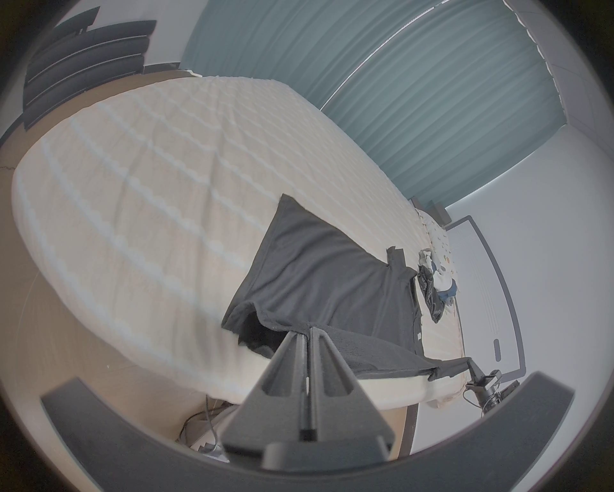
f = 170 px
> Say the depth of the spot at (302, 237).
About 12.1 inches
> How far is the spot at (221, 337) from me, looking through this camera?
About 6.6 inches
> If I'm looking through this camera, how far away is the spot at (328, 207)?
About 16.9 inches
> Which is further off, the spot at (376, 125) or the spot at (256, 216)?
The spot at (376, 125)
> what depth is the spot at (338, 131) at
About 38.2 inches
